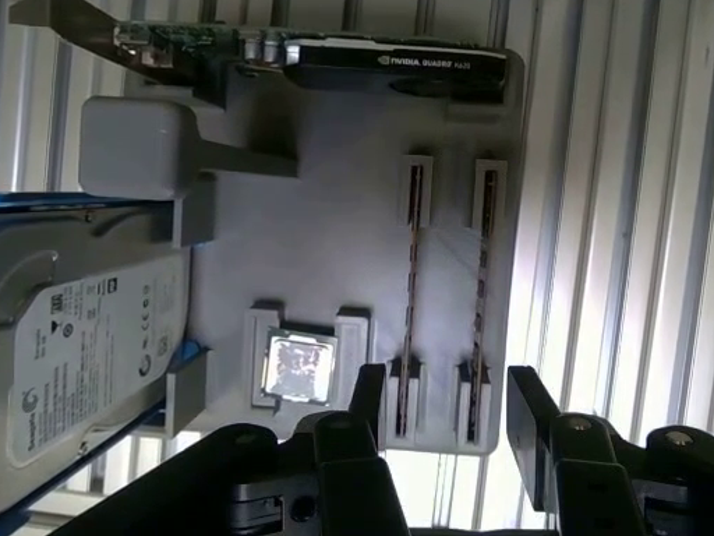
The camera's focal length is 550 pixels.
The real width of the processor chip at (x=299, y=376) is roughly 3.5 centimeters.
